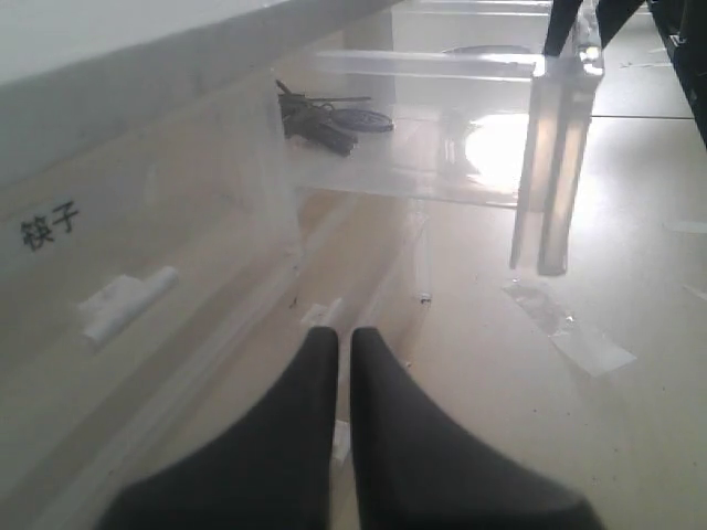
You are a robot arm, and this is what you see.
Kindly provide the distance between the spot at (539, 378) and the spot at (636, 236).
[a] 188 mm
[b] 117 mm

a

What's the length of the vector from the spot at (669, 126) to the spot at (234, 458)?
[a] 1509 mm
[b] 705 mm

b

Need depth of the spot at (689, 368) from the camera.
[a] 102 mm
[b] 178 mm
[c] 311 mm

c

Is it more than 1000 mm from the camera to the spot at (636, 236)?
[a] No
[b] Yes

a

